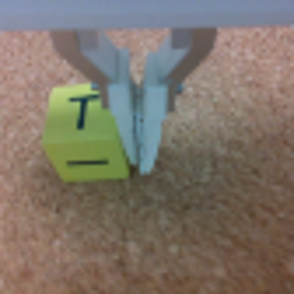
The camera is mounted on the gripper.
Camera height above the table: 0.158m
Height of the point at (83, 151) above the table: 0.016m
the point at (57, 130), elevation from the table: 0.032m
